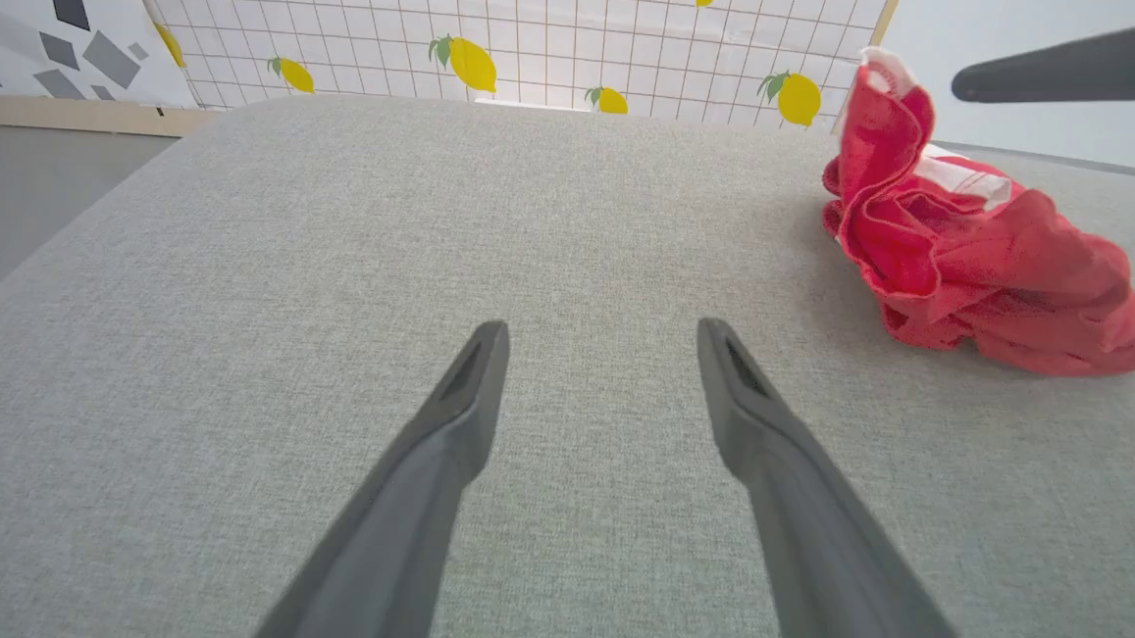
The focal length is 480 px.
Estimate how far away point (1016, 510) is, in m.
0.18
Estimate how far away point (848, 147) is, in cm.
22.2
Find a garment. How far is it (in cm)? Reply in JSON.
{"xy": [985, 272], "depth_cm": 18.6}
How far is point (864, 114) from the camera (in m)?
0.21
